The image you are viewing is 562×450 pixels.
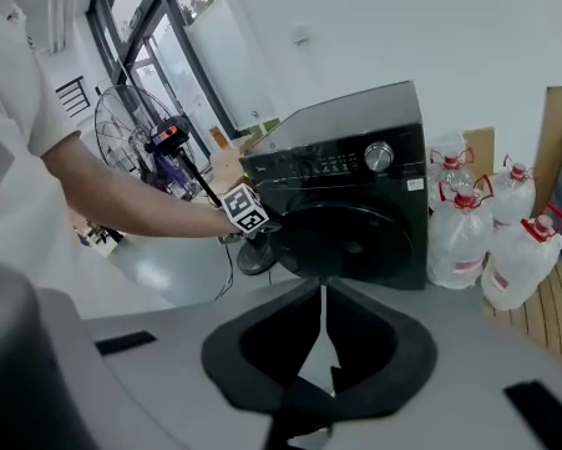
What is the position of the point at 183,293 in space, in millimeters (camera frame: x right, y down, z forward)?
(-882, 629, 1687)

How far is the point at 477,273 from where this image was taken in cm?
55.5

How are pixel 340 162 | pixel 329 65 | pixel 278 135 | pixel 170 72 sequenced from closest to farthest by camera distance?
pixel 340 162 → pixel 278 135 → pixel 329 65 → pixel 170 72

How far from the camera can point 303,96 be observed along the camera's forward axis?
101.4 centimetres

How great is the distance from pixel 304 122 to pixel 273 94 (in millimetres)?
740

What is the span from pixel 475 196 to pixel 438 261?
304 mm

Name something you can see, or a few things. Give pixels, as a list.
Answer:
- door (338, 246)

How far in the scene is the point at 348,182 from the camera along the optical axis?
1.492 feet

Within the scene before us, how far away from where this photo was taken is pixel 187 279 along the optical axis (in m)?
1.79

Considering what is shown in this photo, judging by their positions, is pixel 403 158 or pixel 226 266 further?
pixel 226 266

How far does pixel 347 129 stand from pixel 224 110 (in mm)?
1872

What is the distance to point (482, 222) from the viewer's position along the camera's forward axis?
0.42 meters

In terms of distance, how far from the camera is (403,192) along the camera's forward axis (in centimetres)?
39.5

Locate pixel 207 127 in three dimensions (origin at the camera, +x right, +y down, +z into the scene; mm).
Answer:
(-953, -1150, 2134)

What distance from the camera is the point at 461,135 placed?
1.938ft

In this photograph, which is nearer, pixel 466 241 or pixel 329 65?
pixel 466 241

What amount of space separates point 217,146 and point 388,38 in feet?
5.82

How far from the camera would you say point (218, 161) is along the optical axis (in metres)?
1.70
